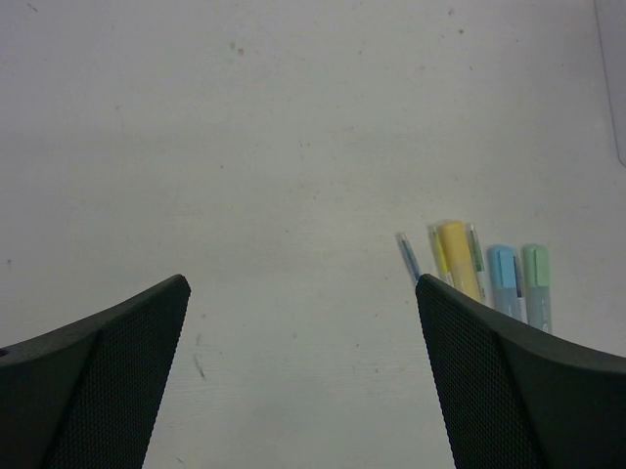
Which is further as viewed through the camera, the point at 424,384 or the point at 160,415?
the point at 424,384

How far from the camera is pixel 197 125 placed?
1.306 ft

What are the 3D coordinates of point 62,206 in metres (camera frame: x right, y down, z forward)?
(-0.254, -0.031, 0.373)

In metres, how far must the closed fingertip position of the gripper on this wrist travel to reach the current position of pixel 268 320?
0.245

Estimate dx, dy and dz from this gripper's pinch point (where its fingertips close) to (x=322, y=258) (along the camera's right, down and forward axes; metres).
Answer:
(0.011, -0.003, 0.248)

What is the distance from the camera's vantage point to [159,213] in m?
0.383

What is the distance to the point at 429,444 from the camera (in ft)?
1.265

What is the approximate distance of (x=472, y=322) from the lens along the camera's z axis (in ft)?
0.317

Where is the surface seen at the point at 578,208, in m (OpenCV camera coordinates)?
(0.300, -0.034, 0.437)

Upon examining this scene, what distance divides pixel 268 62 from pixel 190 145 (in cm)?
12.6

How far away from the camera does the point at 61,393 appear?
0.253 feet

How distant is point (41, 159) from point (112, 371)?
376 millimetres

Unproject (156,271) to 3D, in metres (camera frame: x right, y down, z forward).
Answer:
(-0.162, 0.033, 0.375)

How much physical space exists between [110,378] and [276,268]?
0.295m

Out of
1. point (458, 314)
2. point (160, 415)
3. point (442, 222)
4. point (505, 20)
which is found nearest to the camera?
point (458, 314)

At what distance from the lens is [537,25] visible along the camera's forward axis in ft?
1.514

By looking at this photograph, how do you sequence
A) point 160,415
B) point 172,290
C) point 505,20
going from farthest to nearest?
1. point 505,20
2. point 160,415
3. point 172,290

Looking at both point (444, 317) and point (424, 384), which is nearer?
point (444, 317)

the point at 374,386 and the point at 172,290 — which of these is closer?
the point at 172,290

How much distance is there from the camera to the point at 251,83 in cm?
41.1

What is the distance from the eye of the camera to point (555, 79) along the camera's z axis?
0.454 meters

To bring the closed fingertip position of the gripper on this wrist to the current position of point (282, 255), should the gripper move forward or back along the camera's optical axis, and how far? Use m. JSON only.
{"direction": "forward", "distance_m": 0.243}

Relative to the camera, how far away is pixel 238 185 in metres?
0.395

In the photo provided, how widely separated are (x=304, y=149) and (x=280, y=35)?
134mm

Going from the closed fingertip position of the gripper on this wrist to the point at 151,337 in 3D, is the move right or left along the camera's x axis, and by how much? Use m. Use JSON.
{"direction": "left", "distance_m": 0.044}

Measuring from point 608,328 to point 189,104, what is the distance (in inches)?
20.59

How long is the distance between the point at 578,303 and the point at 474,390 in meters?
0.413
